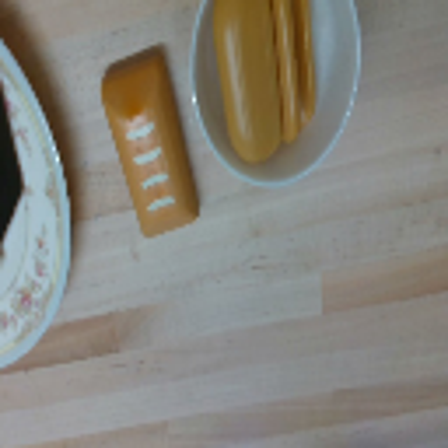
Input: Is the yellow-orange rectangular block's width under 3 centimetres?
Output: Nope.
Input: distance camera the large floral-rimmed plate
Report lengths in cm. No need to be exact. Say it as you would aloud.
Output: Thirty-five centimetres.
Input: Distance of the yellow-orange rectangular block from the lens, in cm? No need to be exact. Say it as you would aloud.
Output: Thirty-one centimetres.
Input: If I'm looking through this camera, how far away is the bowl, in cm? No need to be exact. Say it as you would aloud.
Output: Thirty-one centimetres.
